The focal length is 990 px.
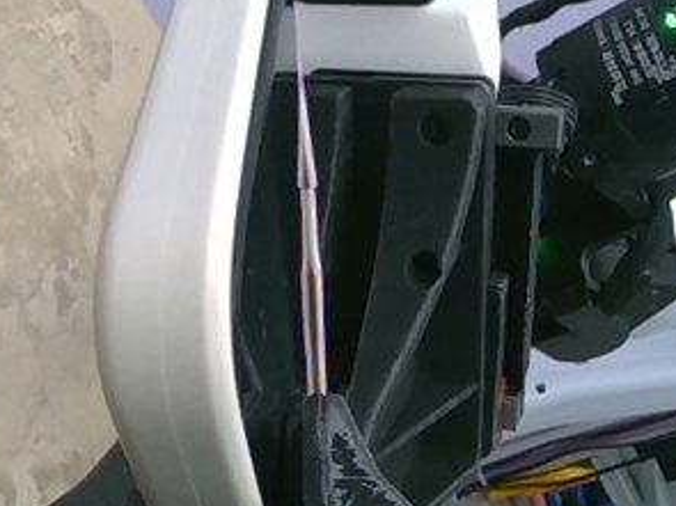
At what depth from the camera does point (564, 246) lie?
1.158ft

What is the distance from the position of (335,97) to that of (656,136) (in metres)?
0.11

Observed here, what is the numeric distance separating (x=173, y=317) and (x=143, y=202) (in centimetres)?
1.3

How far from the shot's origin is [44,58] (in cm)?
57.8

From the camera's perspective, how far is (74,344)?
1.660 feet

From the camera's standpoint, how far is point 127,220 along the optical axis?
91 mm

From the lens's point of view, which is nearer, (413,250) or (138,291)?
(138,291)

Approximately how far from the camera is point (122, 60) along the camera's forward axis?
0.66m

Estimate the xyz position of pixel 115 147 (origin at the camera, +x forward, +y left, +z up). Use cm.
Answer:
(61.0, 13.9, 6.6)

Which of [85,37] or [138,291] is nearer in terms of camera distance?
[138,291]

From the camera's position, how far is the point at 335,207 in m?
0.24

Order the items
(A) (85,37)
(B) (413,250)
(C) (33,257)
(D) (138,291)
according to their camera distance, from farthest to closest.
1. (A) (85,37)
2. (C) (33,257)
3. (B) (413,250)
4. (D) (138,291)

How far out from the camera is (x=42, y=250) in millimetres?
510

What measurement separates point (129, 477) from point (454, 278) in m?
0.14

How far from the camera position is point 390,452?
233 millimetres

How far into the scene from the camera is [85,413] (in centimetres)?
49.4

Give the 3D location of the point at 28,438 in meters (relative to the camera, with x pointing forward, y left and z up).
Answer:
(0.451, 0.144, -0.086)

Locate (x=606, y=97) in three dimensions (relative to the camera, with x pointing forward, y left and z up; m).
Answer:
(0.298, -0.080, 0.047)

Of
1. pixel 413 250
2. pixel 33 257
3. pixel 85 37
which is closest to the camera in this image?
pixel 413 250

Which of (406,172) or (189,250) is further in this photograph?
(406,172)

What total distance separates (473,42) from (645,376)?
0.31 meters
